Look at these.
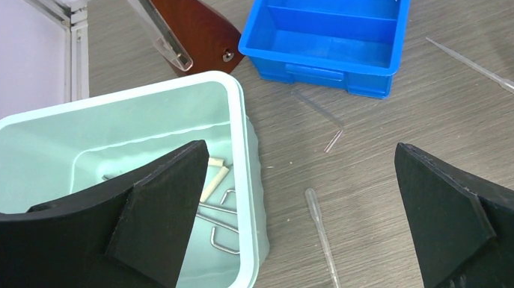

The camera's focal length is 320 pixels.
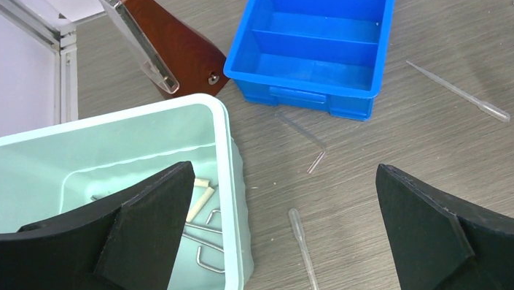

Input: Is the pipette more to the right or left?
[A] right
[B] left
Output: A
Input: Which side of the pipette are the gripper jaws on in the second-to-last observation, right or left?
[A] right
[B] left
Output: B
